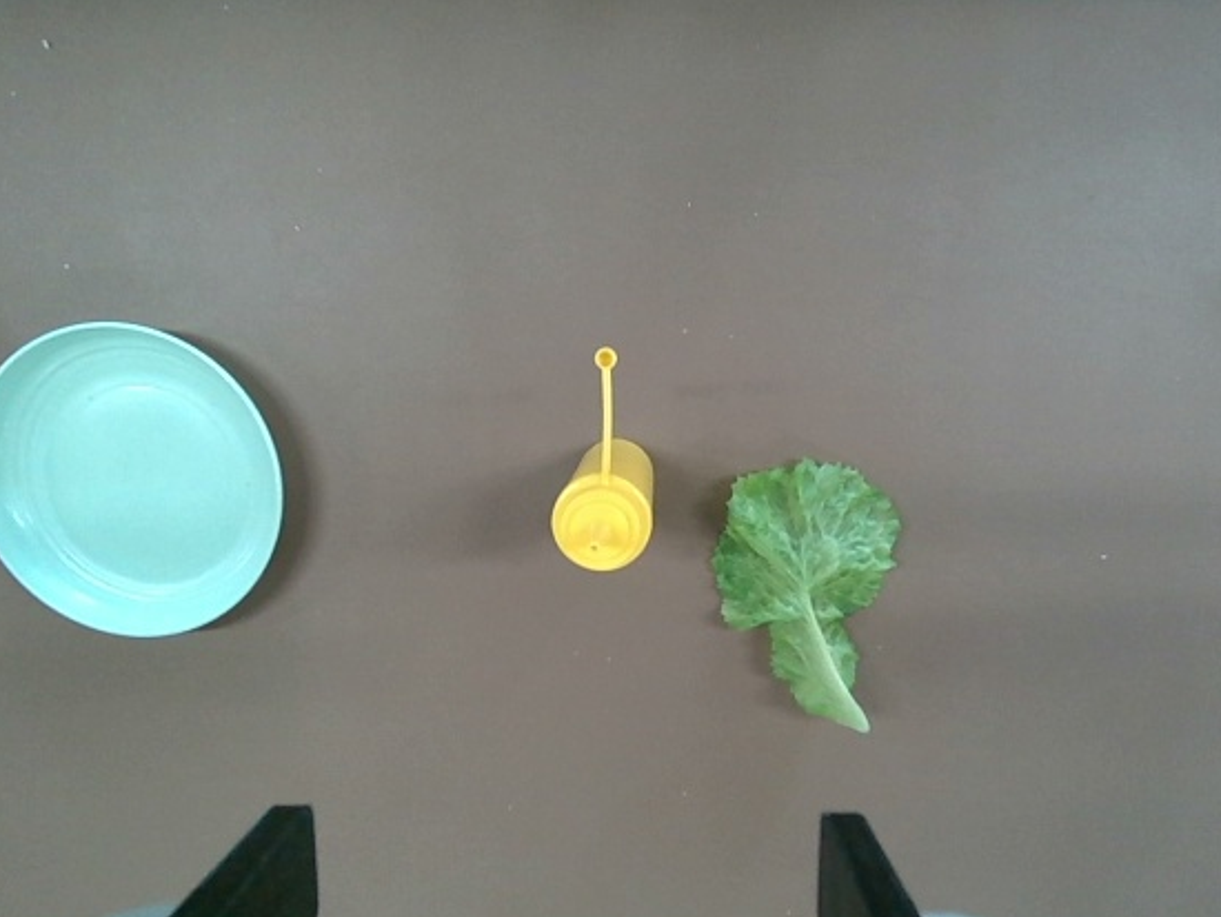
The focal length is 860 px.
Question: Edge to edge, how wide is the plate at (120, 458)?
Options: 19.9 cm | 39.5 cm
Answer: 19.9 cm

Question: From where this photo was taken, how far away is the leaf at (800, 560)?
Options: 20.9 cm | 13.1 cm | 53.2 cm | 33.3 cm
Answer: 53.2 cm

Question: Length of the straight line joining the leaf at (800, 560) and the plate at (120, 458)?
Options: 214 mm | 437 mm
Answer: 437 mm

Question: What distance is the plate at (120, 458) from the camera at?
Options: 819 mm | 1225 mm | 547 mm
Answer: 547 mm

